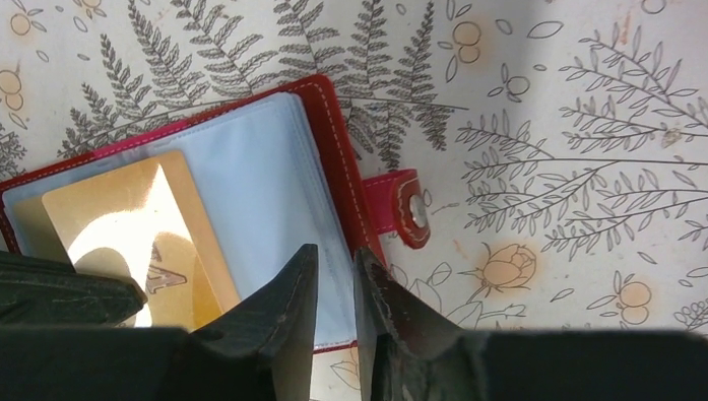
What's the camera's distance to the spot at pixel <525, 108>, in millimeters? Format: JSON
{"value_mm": 151}
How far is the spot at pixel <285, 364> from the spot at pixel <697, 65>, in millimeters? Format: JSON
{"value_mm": 154}
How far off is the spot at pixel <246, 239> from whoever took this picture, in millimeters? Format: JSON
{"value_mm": 166}
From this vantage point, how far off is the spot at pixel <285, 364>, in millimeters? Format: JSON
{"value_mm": 76}
